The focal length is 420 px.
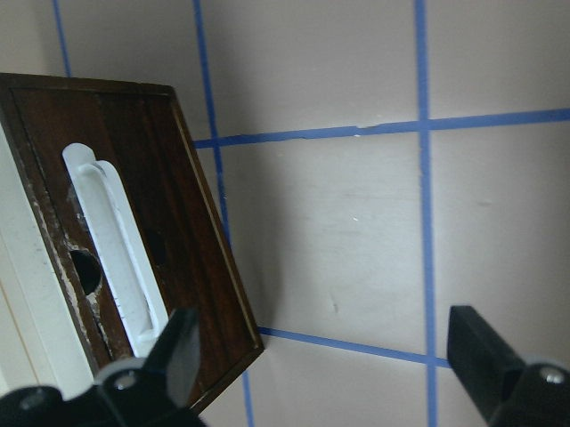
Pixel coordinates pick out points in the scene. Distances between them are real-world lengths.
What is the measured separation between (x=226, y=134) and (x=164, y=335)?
382mm

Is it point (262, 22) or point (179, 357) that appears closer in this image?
point (179, 357)

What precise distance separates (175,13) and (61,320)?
0.349 metres

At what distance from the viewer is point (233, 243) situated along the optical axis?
513 mm

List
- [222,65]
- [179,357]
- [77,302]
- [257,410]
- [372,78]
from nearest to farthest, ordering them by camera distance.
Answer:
[179,357] → [77,302] → [372,78] → [222,65] → [257,410]

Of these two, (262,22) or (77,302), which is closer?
(77,302)

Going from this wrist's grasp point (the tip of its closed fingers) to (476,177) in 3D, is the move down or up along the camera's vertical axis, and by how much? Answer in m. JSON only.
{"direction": "up", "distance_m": 0.069}

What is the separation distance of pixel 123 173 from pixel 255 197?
145mm

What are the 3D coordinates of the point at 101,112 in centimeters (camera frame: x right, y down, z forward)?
(-18.6, -9.7, 40.7)

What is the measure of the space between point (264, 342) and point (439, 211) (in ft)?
0.907

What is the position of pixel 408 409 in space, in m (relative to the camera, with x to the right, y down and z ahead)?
(0.128, 0.218, 0.458)

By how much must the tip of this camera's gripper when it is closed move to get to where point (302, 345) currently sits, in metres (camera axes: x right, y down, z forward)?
(0.001, 0.123, 0.344)

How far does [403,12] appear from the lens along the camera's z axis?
0.370m

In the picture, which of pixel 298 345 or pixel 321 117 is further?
pixel 298 345

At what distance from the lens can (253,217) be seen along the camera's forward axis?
1.615ft

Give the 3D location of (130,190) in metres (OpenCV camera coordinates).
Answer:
(-0.160, -0.021, 0.412)

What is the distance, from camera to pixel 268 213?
1.580 ft

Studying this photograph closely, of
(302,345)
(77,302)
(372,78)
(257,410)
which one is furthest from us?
(257,410)

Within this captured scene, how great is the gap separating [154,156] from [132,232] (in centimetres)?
11.8

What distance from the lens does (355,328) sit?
18.30 inches

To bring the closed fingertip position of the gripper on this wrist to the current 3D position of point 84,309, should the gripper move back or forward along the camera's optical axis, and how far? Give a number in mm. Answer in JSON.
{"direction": "forward", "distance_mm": 184}

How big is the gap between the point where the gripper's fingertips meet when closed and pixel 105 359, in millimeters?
268

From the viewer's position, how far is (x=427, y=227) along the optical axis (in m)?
0.404

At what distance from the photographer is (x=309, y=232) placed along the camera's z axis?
46.4 cm

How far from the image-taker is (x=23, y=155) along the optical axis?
0.333m

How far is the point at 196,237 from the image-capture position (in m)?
0.471

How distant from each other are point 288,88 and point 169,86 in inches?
6.07
